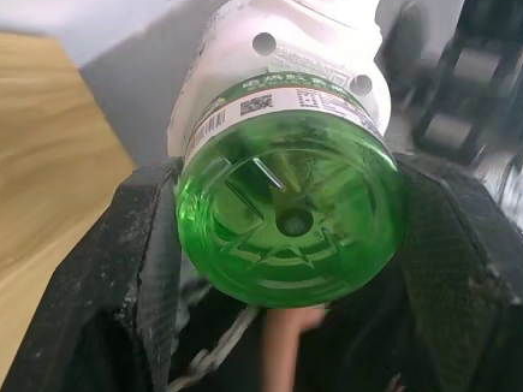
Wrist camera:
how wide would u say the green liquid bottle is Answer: about 1.6 inches
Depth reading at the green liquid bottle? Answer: about 3.5 inches
